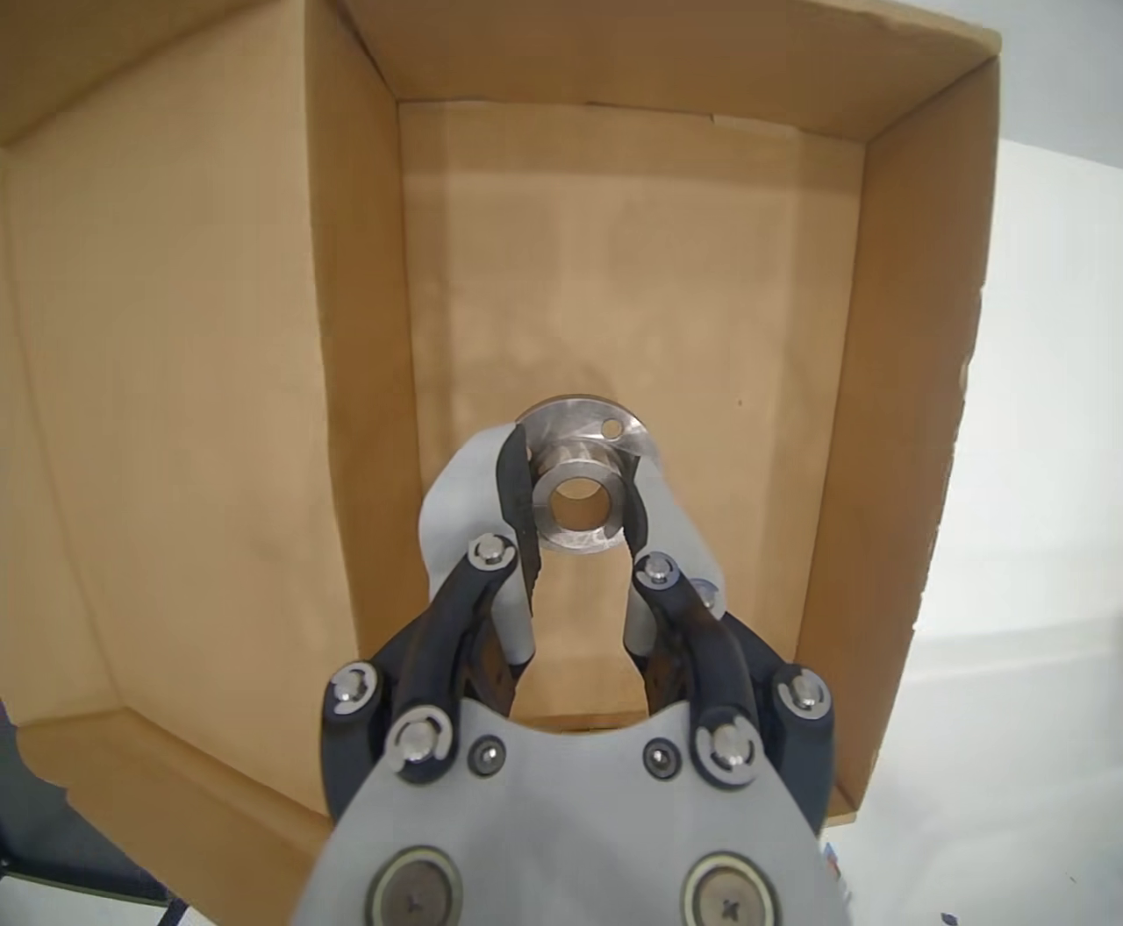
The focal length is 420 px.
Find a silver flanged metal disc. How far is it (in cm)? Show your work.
Pixel: (579, 438)
Edge pixels: (581, 396), (607, 548)
Size in the image = √((607 - 581)² + (548 - 396)²) = 154 px
Physical size ≈ 5.2 cm
Distance = focal length · physical size / size in the image = 420 · 5.2 / 154 = 14.2 cm
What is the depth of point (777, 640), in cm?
24.2
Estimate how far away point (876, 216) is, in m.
0.182
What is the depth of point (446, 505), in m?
0.103
